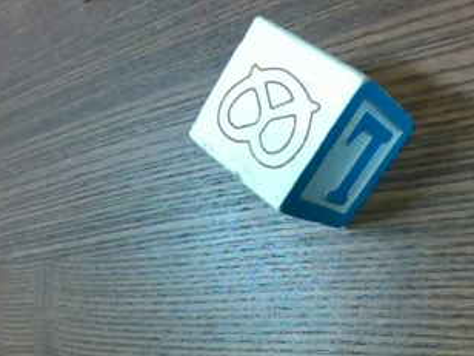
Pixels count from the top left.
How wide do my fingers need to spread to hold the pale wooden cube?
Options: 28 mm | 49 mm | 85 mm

28 mm

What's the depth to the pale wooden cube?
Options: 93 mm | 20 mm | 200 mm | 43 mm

93 mm

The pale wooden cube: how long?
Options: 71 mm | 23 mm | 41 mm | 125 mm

41 mm

